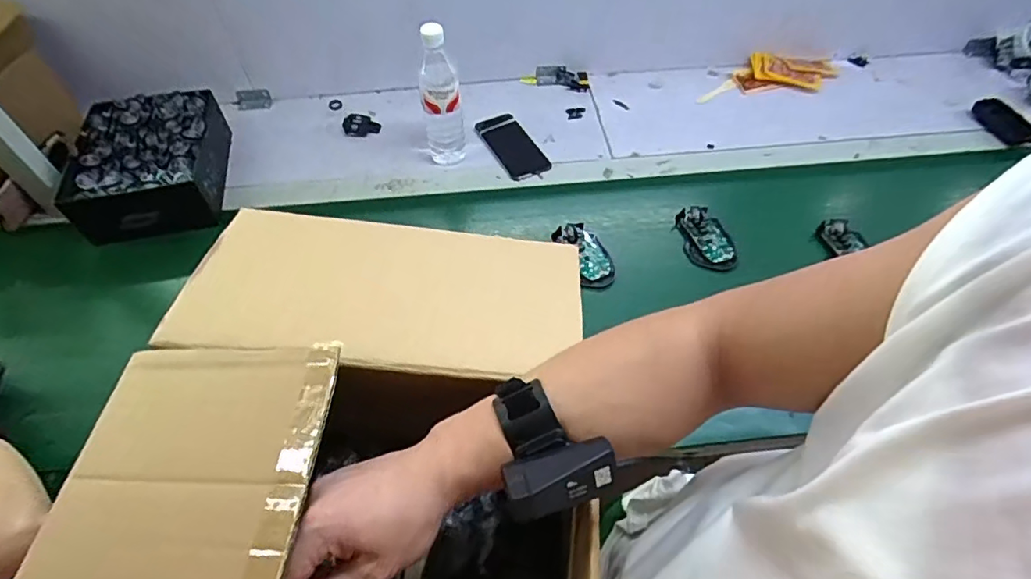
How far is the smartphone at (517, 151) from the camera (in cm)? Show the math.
Edge pixels: (493, 117), (537, 176)
True span across the view: about 12.6 cm
Span in pixels = sqrt((537 - 493)^2 + (176 - 117)^2) = 74 px
Focal length: about 540 px
Distance = focal length * true span / span in pixels = 540 * 12.6 / 74 = 91.9 cm
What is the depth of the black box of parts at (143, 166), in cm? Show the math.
Edge pixels: (62, 174), (227, 173)
True span across the view: about 26.3 cm
Span in pixels = sqrt((227 - 62)^2 + (174 - 173)^2) = 165 px
Distance = focal length * true span / span in pixels = 540 * 26.3 / 165 = 86.1 cm
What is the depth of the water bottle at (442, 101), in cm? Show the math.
Edge pixels: (431, 21), (449, 165)
True span across the view: about 22.4 cm
Span in pixels = sqrt((449 - 431)^2 + (165 - 21)^2) = 145 px
Distance = focal length * true span / span in pixels = 540 * 22.4 / 145 = 83.4 cm
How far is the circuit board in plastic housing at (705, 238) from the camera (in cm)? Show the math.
Edge pixels: (682, 208), (726, 271)
True span across the view: about 11.5 cm
Span in pixels = sqrt((726 - 682)^2 + (271 - 208)^2) = 77 px
Distance = focal length * true span / span in pixels = 540 * 11.5 / 77 = 80.6 cm
